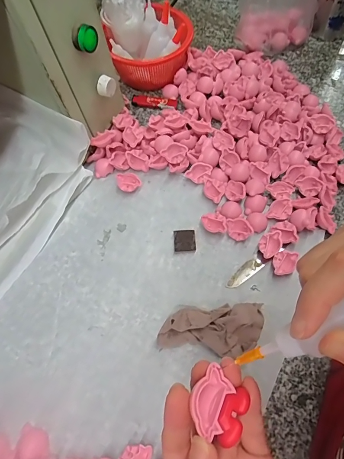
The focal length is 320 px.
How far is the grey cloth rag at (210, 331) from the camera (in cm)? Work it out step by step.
Edges: (159, 331), (262, 330)
True size ≈ 11.5 cm
Size in the image = √((262 − 159)² + (331 − 330)²) = 103 px
Distance = focal length × true size / size in the image = 320 × 11.5 / 103 = 35.7 cm
